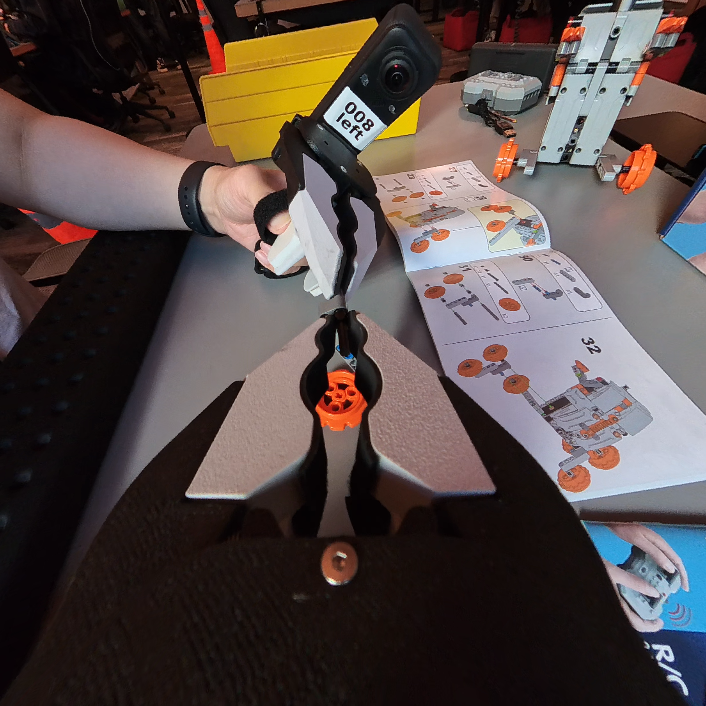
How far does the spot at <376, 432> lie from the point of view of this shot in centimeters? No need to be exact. Around 8 centimeters
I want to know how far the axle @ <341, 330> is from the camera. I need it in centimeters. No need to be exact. Around 14 centimeters
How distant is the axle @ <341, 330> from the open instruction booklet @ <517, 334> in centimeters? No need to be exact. Around 14 centimeters
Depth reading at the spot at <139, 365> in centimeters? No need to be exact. Around 23 centimeters
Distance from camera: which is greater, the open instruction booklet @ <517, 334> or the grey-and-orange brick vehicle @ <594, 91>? The grey-and-orange brick vehicle
